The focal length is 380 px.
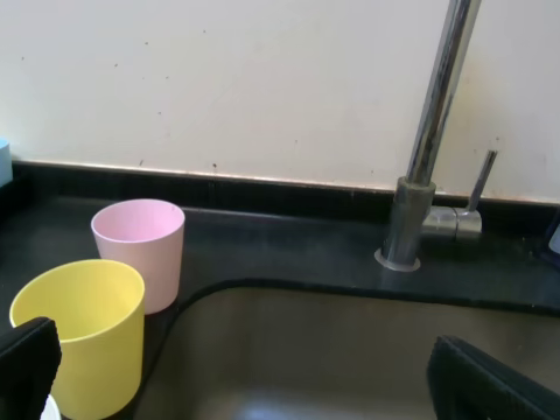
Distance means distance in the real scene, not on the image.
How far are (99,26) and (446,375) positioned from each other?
491 mm

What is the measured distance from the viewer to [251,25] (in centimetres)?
43.2

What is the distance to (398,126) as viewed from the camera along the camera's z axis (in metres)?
0.479

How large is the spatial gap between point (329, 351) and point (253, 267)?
0.112m

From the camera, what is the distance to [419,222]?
39.9cm

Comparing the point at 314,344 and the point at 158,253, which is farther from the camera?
the point at 314,344

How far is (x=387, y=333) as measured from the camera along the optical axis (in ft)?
1.279

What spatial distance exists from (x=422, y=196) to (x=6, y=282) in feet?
1.352

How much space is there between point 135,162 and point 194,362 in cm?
28.5

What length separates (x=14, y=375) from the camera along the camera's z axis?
0.238 ft

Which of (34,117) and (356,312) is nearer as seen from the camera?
(356,312)

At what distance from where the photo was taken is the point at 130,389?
239mm

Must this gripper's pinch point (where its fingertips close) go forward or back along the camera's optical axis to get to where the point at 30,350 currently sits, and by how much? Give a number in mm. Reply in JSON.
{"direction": "back", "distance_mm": 18}

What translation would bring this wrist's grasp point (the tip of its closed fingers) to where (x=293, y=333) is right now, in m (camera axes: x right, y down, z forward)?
(0.022, 0.088, 0.287)

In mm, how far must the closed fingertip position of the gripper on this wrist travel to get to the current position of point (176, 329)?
242

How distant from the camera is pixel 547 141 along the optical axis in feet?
1.599

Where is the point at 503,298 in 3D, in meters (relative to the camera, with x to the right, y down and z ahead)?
(0.216, 0.086, 0.391)

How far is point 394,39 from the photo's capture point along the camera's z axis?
0.440 m

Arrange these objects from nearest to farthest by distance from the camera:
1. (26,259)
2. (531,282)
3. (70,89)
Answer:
(26,259) → (531,282) → (70,89)

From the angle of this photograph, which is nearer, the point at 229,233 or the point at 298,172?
the point at 229,233

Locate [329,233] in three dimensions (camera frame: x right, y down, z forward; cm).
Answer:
(5.9, 2.9, 47.4)

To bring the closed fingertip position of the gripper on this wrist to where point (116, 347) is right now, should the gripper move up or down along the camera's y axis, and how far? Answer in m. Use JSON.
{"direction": "down", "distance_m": 0.044}

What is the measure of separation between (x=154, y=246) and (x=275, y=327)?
158mm

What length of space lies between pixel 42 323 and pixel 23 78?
0.492 m

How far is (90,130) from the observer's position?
479mm

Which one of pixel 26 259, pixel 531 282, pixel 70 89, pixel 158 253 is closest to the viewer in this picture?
pixel 158 253

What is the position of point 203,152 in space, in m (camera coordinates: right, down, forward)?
(-0.100, -0.075, 0.491)
